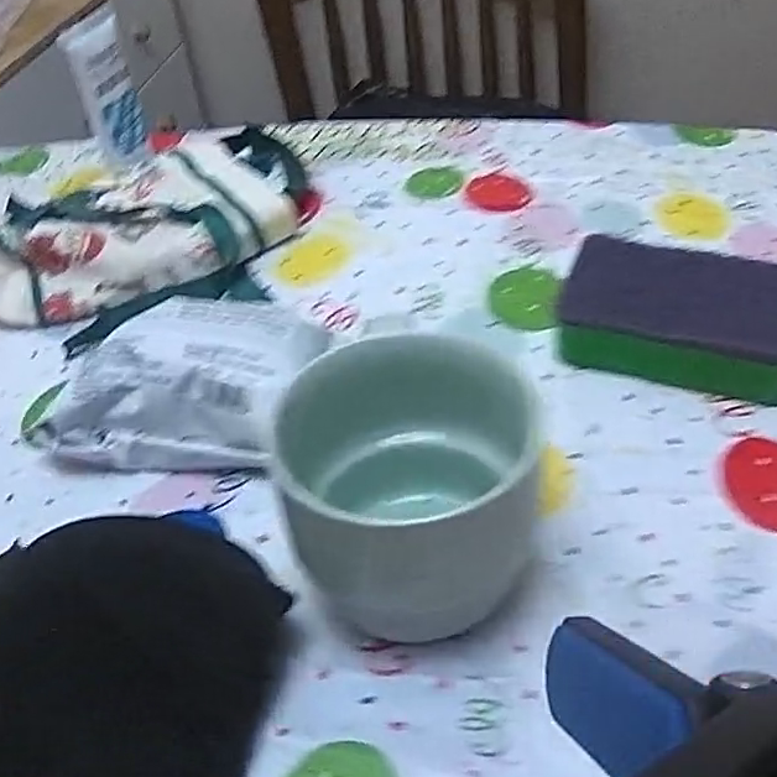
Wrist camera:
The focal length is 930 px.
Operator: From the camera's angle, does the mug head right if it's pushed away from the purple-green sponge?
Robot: no
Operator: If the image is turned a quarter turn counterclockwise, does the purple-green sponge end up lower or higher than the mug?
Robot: higher
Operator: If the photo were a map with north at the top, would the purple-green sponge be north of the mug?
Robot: yes
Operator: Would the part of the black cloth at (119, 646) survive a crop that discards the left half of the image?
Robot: no
